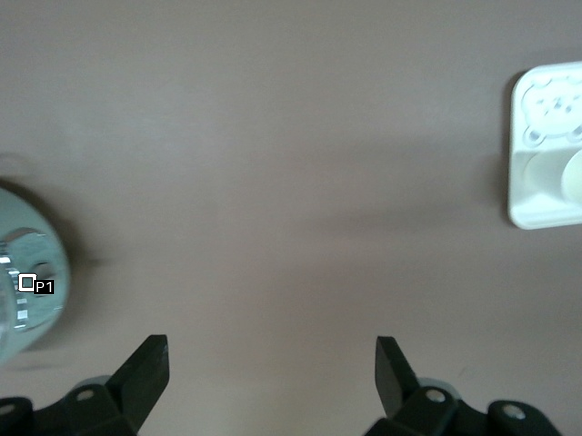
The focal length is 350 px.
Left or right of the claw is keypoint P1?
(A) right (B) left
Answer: (B) left
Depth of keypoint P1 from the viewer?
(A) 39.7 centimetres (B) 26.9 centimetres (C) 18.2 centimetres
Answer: (A) 39.7 centimetres
